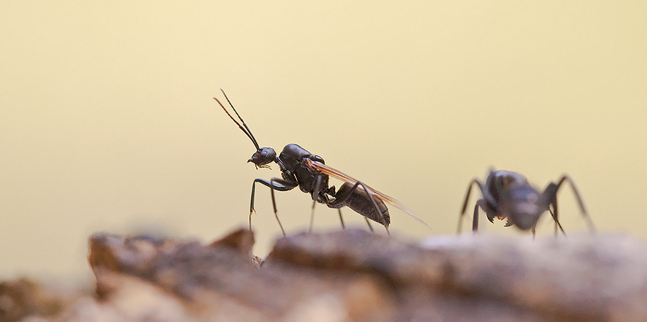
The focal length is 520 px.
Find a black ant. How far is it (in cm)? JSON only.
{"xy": [316, 181], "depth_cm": 3.2}
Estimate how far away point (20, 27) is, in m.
0.035
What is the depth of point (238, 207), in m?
0.042
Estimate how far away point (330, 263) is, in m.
0.016
